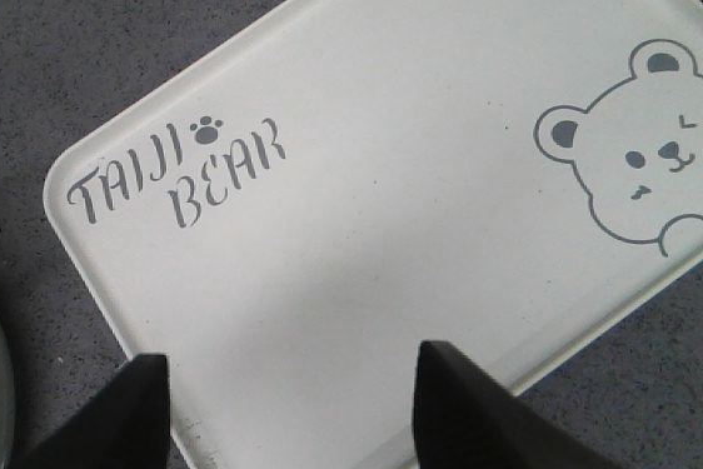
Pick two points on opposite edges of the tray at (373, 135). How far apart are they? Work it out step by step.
Physical span ≈ 27.0 cm
Edge pixels: (283, 2), (540, 380)
Apparent span = sqrt((540 - 283)^2 + (380 - 2)^2) = 457 px
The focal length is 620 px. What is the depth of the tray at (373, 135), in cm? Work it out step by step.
Distance = focal length * physical span / apparent span = 620 * 27.0 / 457 = 36.6 cm
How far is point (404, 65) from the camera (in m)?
0.378
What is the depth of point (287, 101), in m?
0.384
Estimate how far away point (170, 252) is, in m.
0.365
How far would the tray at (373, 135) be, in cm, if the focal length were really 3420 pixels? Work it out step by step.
Distance = focal length * physical span / apparent span = 3420 * 27.0 / 457 = 202.1 cm
